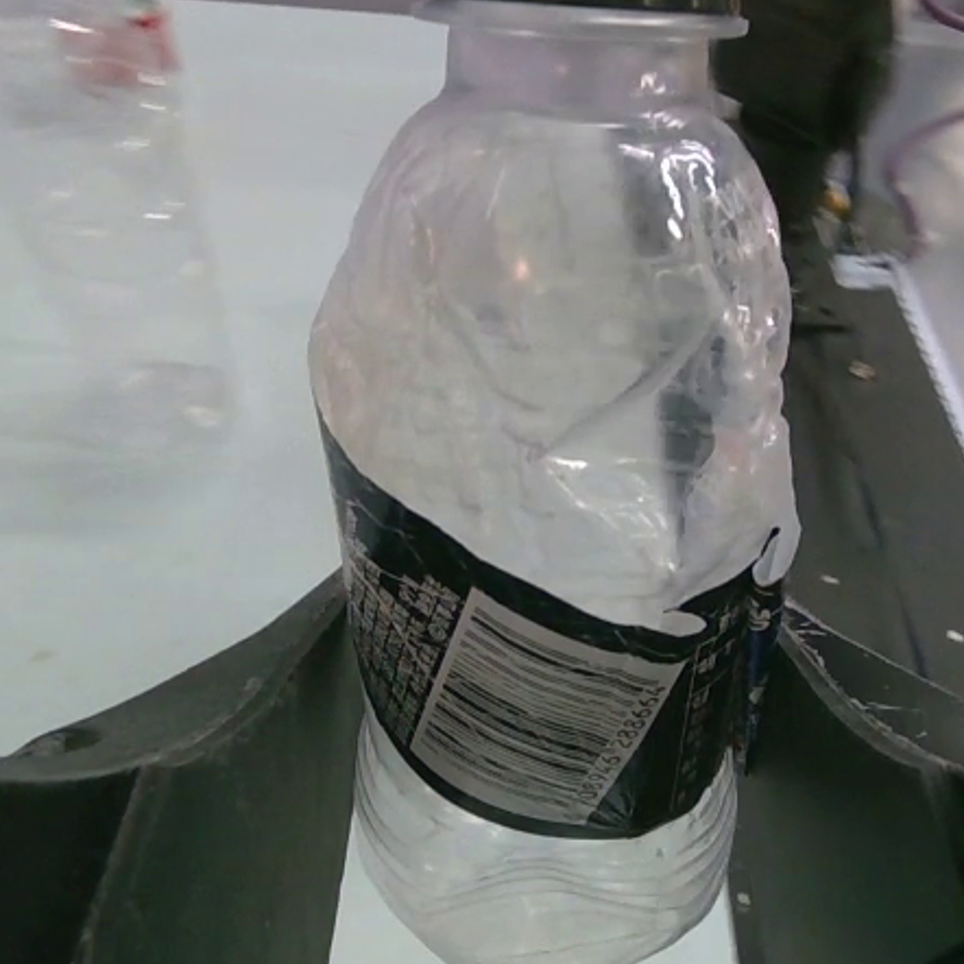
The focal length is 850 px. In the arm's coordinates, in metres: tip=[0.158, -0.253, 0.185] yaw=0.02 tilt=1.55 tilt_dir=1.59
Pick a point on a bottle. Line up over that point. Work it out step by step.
Bottle: pixel (555, 389)
Going straight down, the gripper lands at: (551, 581)
Gap right in the image ≈ -0.003 m
Gap up in the image ≈ -0.020 m (as if seen from straight overhead; perspective puts the point's pixel above the landing spot)
Image right, in the arm's axes = (cos(yaw), sin(yaw)) = (cos(0.02), sin(0.02)) = (1.000, 0.020)
Image up, in the arm's axes = (-sin(yaw), cos(yaw)) = (-0.020, 1.000)
Move = gap right × image right + gap up × image up = -0.003 × (1.000, 0.020) + (-0.020) × (-0.020, 1.000) = (-0.003, -0.020) m
Target = tip + move = (0.158, -0.253) + (-0.003, -0.020) = (0.155, -0.273) m
Distance to move = √((-0.003)² + (-0.020)²) = 0.02022 m
Lined up already (within 0.02 m)? 0.02022 ≥ 0.02, so no
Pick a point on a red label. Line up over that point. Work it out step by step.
Red label: pixel (83, 44)
Going straight down, the gripper lands at: (551, 581)
Gap right in the image ≈ -0.142 m
Gap up in the image ≈ 0.182 m
Image right, in the arm's axes = (cos(yaw), sin(yaw)) = (cos(0.02), sin(0.02)) = (1.000, 0.020)
Image up, in the arm's axes = (-sin(yaw), cos(yaw)) = (-0.020, 1.000)
Move = gap right × image right + gap up × image up = -0.142 × (1.000, 0.020) + 0.182 × (-0.020, 1.000) = (-0.146, 0.179) m
Target = tip + move = (0.158, -0.253) + (-0.146, 0.179) = (0.012, -0.074) m
Distance to move = √((-0.146)² + 0.179²) = 0.231 m
Lined up already (within 0.02 m)? 0.231 ≥ 0.02, so no
